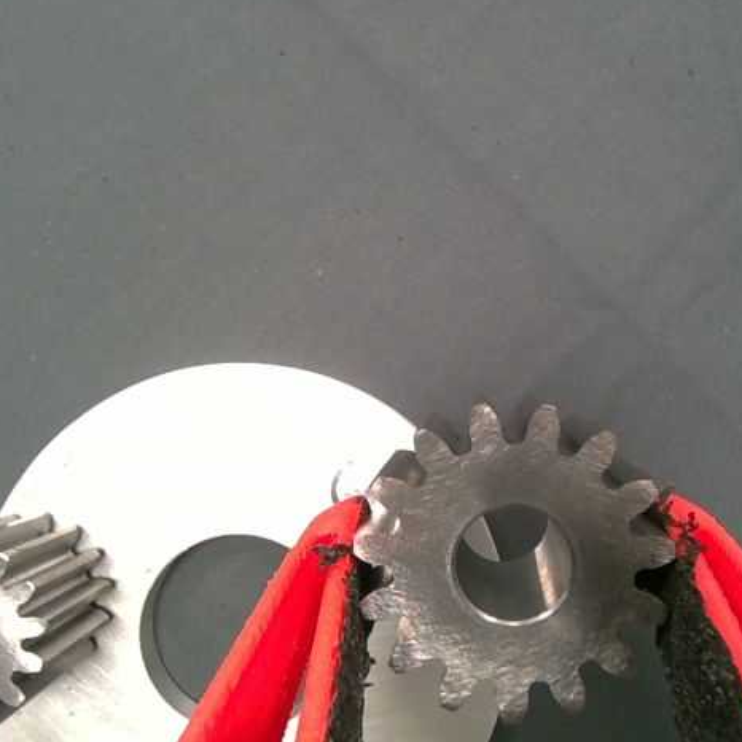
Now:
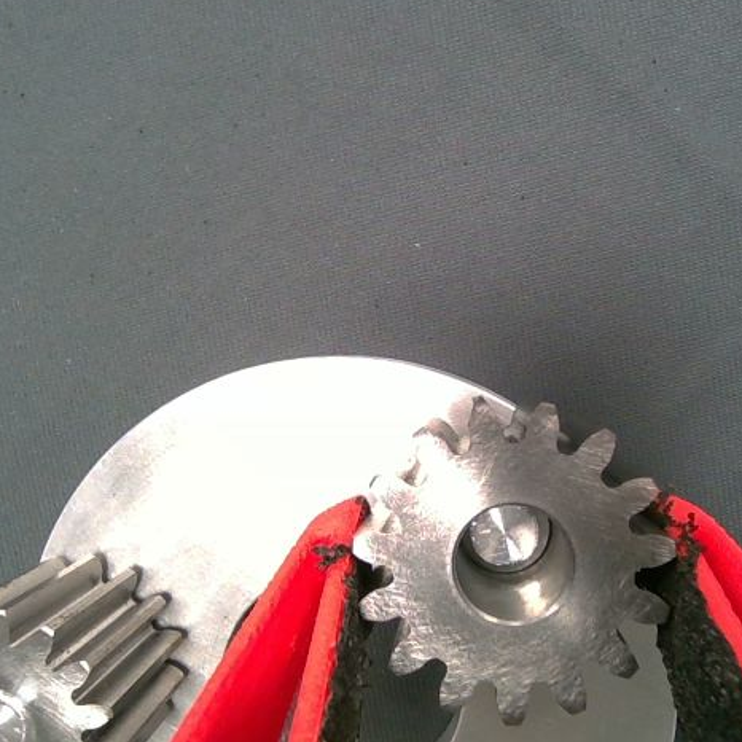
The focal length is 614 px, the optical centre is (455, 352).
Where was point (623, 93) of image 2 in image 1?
[476, 165]
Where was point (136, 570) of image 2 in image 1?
[78, 529]
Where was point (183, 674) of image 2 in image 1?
[108, 618]
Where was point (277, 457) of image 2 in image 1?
[199, 435]
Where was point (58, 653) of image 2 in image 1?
[9, 577]
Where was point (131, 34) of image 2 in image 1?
[103, 106]
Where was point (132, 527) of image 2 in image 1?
[77, 492]
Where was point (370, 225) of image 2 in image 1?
[282, 257]
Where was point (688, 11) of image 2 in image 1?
[524, 108]
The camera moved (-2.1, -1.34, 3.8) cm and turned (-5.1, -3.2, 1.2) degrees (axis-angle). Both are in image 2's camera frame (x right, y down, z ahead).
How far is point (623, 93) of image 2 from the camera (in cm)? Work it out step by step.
Match in image 1: (476, 165)
Lens distortion: small
Corrected for the turn = (476, 165) rotated by (5.1, 3.2, -1.2) degrees = (507, 102)
Disparity in x = 507 − 623 = -116 px
Pixels from centre = 507 − 455 = 52 px
Depth = (focal length × move right − pixels from centre × move ahead) / disparity = (614 × (-2.1) − 52 × 3.8) / (-116) = (-1289.4 − 197.6) / (-116) = -1487 / (-116) = 12.8 cm
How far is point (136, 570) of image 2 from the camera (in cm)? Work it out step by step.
Match in image 1: (78, 529)
Lens distortion: small
Corrected for the turn = (78, 529) rotated by (5.1, 3.2, -1.2) degrees = (134, 474)
Disparity in y = 474 − 570 = -96 px
Pixels from centre = 474 − 352 = 122 px
Depth = (focal length × move down − pixels from centre × move ahead) / disparity = (614 × (-1.34) − 122 × 3.8) / (-96) = (-822.76 − 463.6) / (-96) = -1286.36 / (-96) = 13.4 cm
